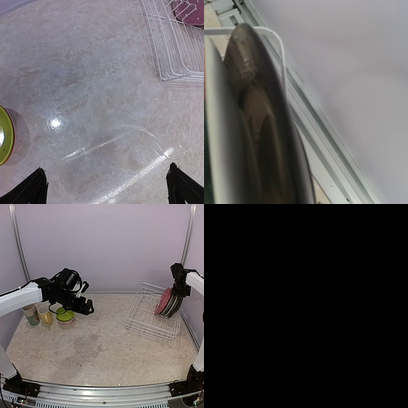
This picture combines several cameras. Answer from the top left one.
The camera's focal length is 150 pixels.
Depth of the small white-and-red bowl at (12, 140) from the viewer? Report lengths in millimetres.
The camera is 199 mm from the small white-and-red bowl at (12, 140).
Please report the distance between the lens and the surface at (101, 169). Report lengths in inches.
Depth: 10.8 in.
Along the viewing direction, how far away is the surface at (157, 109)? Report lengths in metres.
Estimated at 0.322 m.
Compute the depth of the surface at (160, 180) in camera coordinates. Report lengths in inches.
Somewhere near 11.4 in.
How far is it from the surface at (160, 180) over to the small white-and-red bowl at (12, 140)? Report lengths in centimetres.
Best guess: 30.8 cm.
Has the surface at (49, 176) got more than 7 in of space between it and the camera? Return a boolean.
true
